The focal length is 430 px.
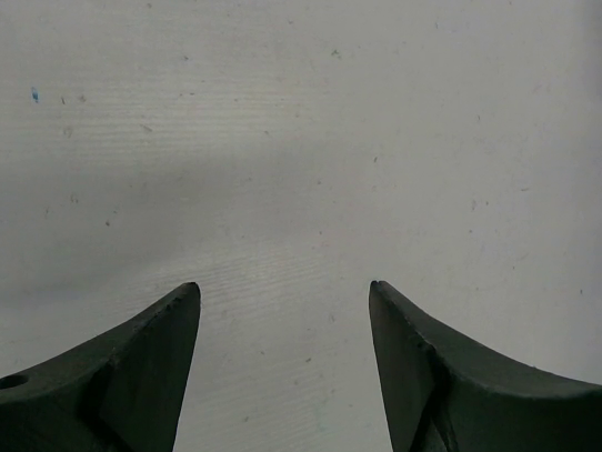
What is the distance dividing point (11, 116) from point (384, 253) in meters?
0.220

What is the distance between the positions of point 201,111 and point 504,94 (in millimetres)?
239

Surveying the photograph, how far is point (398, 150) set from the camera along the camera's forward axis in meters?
0.285

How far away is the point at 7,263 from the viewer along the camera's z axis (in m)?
0.191

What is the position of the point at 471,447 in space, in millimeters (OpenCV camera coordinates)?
(25, 32, 63)

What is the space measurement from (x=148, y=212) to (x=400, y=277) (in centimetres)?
17.3

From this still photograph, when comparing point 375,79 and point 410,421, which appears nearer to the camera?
point 410,421

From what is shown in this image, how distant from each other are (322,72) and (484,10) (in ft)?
0.491

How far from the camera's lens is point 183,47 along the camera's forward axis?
213mm

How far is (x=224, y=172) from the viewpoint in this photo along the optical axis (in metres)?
0.232

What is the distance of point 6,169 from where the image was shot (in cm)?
18.6

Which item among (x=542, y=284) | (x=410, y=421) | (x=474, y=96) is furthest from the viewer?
(x=542, y=284)

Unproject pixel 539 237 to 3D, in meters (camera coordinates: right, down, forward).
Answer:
(0.208, 0.010, 0.372)

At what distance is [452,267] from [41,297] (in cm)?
26.4

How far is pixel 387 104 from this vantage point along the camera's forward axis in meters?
0.276

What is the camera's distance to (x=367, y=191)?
0.910 feet

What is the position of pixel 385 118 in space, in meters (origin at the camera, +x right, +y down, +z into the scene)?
(0.055, -0.070, 0.277)

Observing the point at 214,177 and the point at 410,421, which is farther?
the point at 214,177

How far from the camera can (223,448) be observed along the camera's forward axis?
25.3 cm

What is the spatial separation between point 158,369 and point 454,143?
268 millimetres

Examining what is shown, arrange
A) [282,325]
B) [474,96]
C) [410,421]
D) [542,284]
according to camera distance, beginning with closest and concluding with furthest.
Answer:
[410,421] → [282,325] → [474,96] → [542,284]

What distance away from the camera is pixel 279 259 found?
254 millimetres

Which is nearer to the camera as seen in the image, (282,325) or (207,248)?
(207,248)
